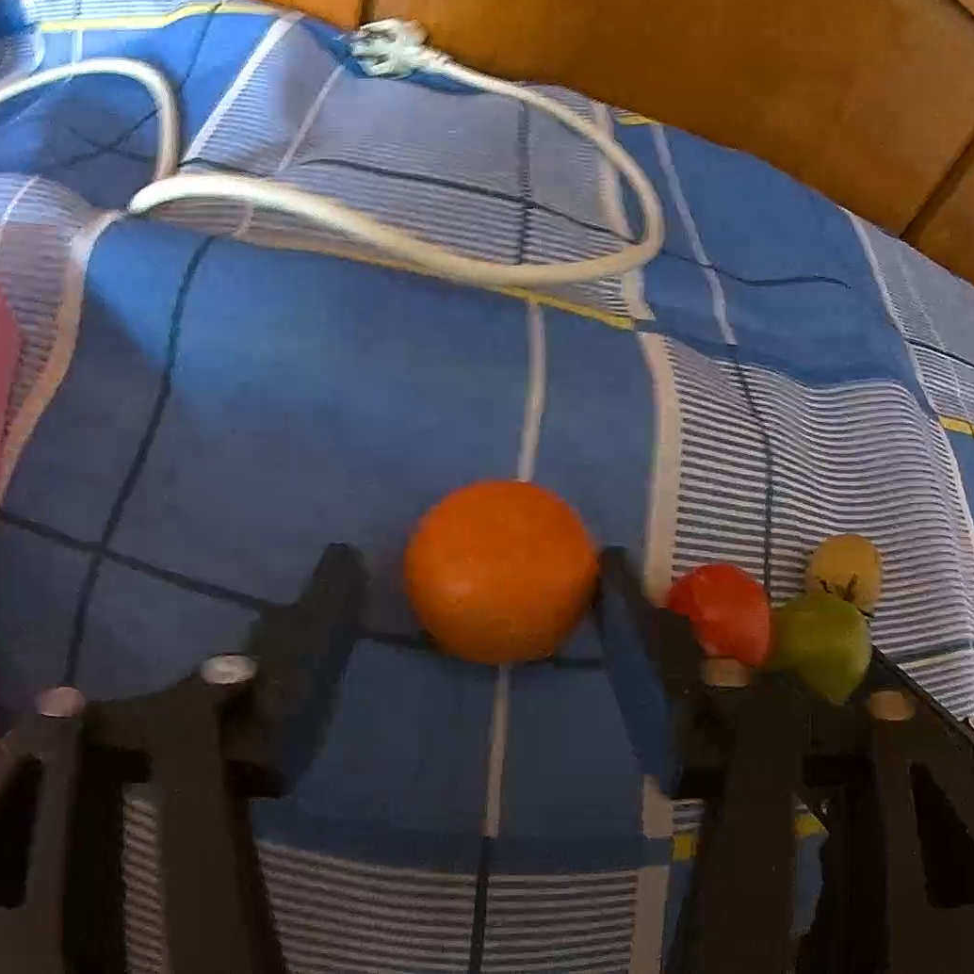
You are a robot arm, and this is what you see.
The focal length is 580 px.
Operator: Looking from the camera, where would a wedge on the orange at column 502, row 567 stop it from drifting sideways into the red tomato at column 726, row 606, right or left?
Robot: right
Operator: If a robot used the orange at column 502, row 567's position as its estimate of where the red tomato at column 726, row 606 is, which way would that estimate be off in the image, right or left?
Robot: left
